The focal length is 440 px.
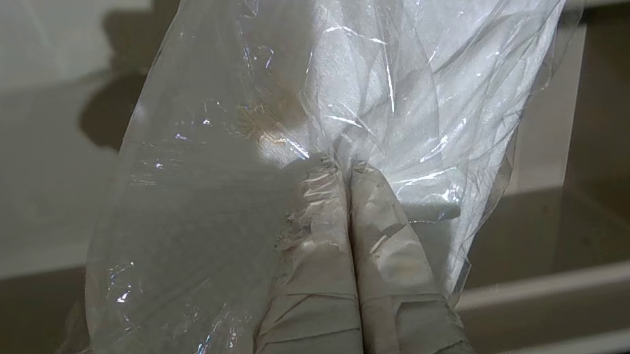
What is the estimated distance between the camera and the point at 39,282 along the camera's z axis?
1.443 feet

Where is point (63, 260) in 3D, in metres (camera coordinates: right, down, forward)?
(-0.260, 0.086, 0.444)

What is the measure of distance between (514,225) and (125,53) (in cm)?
39.3

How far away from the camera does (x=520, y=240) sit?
40.8 centimetres

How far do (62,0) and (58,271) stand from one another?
0.27 m

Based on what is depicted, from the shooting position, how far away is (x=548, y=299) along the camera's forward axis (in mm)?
343

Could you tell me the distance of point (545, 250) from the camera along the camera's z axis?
0.39m

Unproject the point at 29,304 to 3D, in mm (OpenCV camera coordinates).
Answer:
(-273, 122, 406)

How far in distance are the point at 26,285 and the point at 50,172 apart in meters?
0.13

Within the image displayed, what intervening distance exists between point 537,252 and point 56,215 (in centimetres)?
45.3

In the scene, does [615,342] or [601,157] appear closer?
[615,342]

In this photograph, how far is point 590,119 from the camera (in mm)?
429

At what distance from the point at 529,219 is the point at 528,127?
94 mm

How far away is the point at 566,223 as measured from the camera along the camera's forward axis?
0.42 meters

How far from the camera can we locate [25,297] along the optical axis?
0.42 meters

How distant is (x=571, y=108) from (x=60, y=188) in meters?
0.51

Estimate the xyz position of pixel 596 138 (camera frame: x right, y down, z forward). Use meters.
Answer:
(0.270, -0.036, 0.425)

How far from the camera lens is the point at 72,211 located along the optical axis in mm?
425

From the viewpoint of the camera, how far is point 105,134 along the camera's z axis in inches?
15.75

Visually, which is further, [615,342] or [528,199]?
[528,199]
